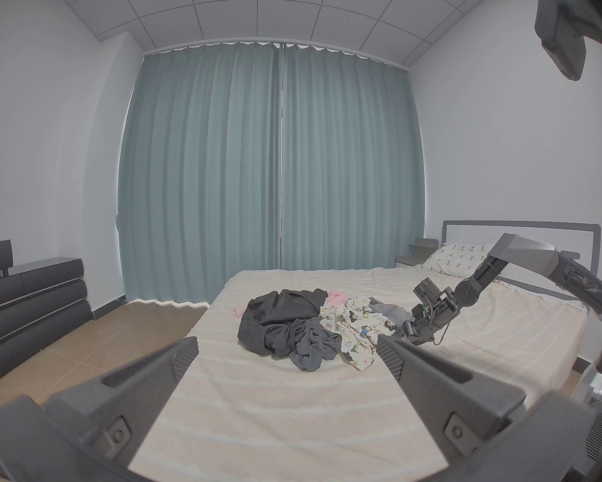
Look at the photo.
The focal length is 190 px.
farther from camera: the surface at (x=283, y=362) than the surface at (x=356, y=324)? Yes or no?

no

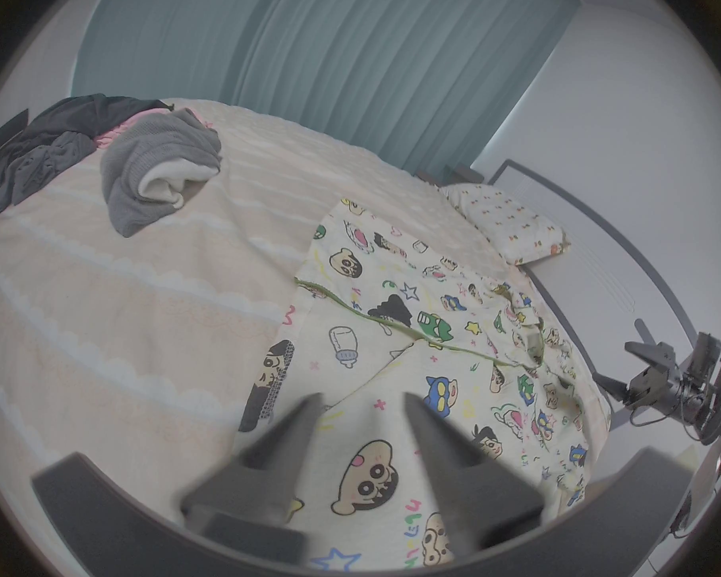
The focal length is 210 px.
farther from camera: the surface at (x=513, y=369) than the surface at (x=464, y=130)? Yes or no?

no

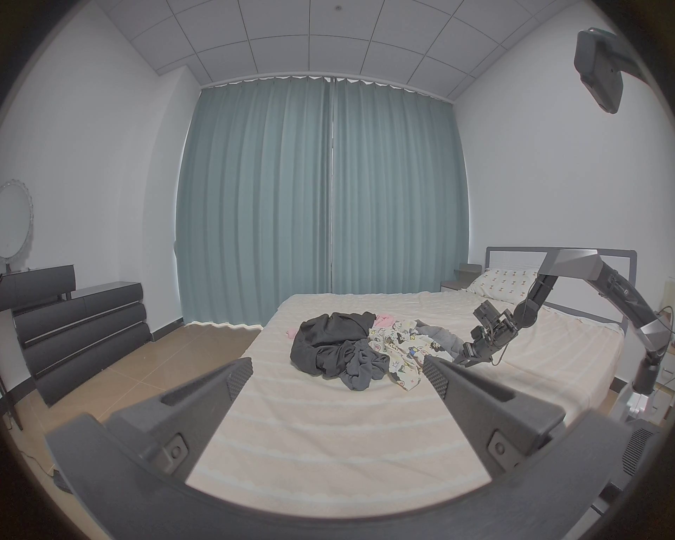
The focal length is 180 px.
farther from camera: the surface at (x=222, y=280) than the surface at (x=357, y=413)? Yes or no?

yes

